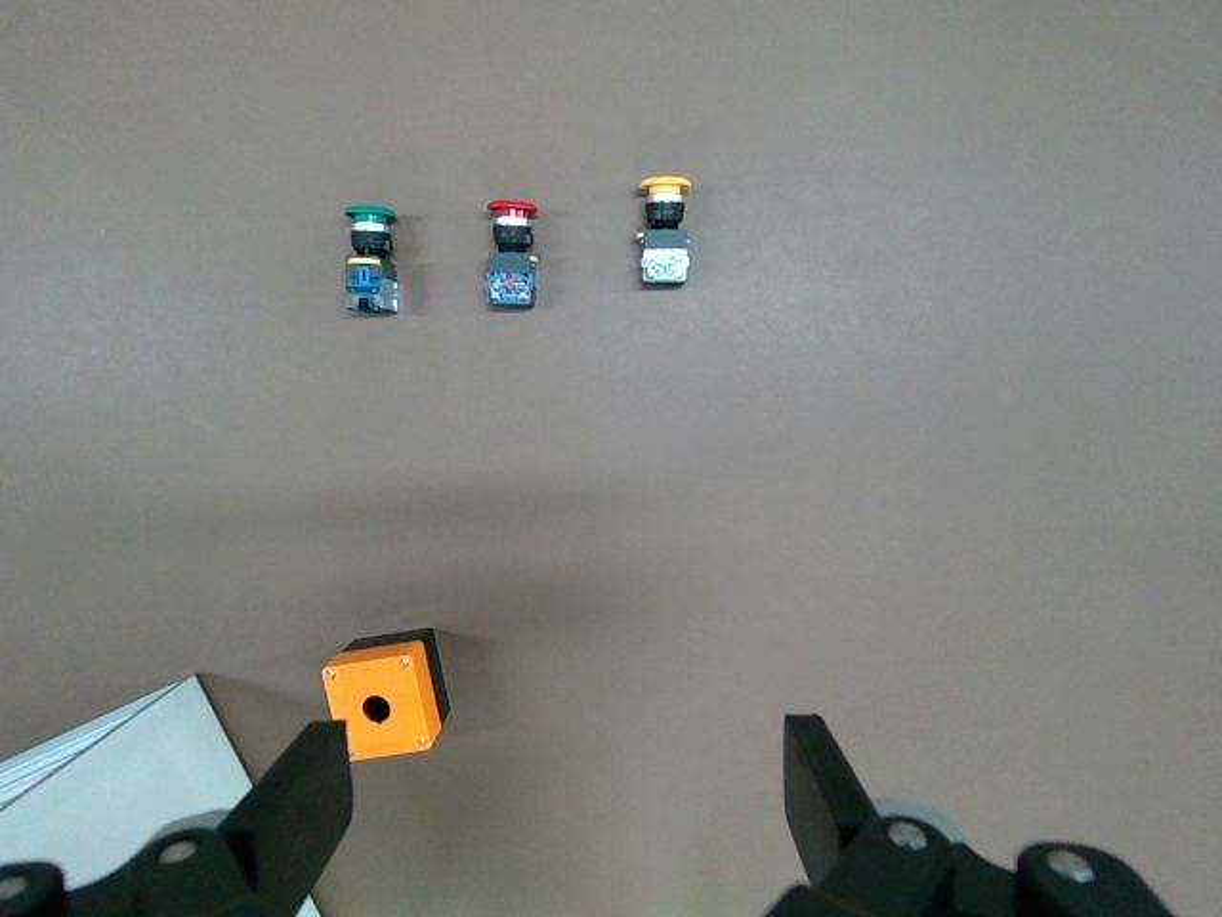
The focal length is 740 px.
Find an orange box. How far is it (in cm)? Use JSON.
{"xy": [384, 686], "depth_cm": 56.5}
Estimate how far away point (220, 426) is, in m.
0.608
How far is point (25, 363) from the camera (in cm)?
60.4
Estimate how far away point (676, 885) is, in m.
0.650
